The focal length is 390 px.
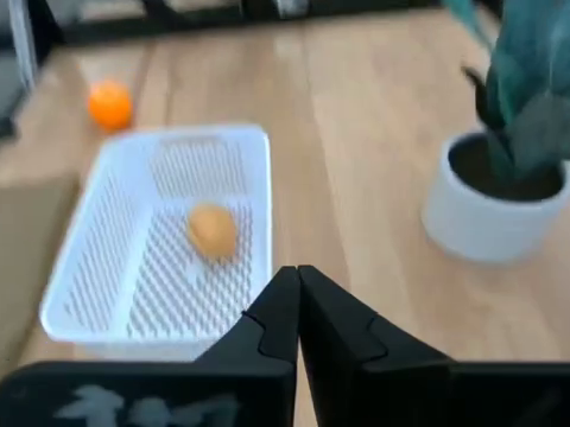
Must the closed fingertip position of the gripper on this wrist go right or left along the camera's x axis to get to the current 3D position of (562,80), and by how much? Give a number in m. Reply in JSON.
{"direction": "right", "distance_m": 0.168}

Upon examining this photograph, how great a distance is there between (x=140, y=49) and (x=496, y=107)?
52.8 centimetres

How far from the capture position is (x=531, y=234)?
0.309 m

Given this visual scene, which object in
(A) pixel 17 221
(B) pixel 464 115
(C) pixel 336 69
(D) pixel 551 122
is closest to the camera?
(D) pixel 551 122

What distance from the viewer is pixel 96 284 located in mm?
297

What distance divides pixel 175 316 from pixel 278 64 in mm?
386

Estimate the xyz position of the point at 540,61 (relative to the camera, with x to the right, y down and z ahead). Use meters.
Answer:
(0.180, -0.108, 0.283)

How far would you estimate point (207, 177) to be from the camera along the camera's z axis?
366 mm

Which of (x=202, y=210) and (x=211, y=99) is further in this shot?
(x=211, y=99)

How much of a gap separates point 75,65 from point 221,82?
0.248m

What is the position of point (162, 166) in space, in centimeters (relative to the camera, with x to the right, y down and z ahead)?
(-11.7, -4.4, 35.5)

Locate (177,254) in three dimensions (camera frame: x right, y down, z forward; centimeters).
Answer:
(-9.9, 3.7, 34.4)

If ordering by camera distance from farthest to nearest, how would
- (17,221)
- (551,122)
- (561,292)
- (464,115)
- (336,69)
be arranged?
(336,69)
(464,115)
(17,221)
(561,292)
(551,122)

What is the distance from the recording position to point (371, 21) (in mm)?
606

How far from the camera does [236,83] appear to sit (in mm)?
517

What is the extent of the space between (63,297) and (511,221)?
1.072 ft

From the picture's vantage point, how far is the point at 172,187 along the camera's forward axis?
1.229 feet

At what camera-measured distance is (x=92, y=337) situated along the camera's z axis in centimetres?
23.8

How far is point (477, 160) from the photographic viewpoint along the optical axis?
1.051 ft

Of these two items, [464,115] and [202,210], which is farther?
[464,115]

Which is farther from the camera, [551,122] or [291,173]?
[291,173]

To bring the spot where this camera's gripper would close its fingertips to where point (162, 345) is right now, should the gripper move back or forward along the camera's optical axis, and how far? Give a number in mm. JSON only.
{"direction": "forward", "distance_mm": 138}

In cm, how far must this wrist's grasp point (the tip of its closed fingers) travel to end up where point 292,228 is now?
25.4

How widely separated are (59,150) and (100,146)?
0.052 m

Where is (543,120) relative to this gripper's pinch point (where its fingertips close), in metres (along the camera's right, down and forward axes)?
(0.139, -0.071, 0.111)

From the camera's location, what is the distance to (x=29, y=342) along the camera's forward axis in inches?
11.77

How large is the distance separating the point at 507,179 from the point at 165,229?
0.294 metres
